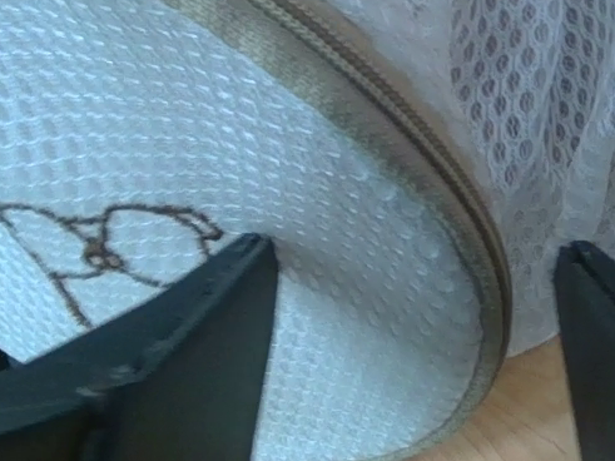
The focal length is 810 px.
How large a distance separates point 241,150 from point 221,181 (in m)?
0.011

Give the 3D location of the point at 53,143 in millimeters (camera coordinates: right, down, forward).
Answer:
(-44, -16, 148)

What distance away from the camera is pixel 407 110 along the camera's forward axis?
4.30 inches

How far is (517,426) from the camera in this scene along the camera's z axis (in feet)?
0.596

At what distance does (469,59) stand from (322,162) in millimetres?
37

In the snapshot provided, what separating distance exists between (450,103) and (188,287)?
46 mm

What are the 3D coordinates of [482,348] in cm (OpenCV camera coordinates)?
(3.0, 2.0, 13.6)

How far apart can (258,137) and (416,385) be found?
0.195ft

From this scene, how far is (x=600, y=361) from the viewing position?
10.9cm

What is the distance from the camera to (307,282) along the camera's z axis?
0.489ft

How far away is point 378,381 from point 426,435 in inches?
0.63

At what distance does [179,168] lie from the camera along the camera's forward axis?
140 mm

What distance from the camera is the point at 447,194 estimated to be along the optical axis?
114mm

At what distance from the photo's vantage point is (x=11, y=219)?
0.562 ft

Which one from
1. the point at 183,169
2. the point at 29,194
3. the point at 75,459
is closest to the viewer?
the point at 75,459

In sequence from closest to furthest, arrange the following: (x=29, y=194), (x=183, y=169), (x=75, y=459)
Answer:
(x=75, y=459)
(x=183, y=169)
(x=29, y=194)

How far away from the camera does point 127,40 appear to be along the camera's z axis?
0.398 ft

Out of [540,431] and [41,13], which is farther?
[540,431]

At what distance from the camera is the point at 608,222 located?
15.6 centimetres

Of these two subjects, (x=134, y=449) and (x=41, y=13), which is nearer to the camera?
(x=134, y=449)

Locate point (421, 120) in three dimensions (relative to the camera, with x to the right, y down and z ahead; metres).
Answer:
(0.016, -0.015, 0.110)

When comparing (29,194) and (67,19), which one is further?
(29,194)
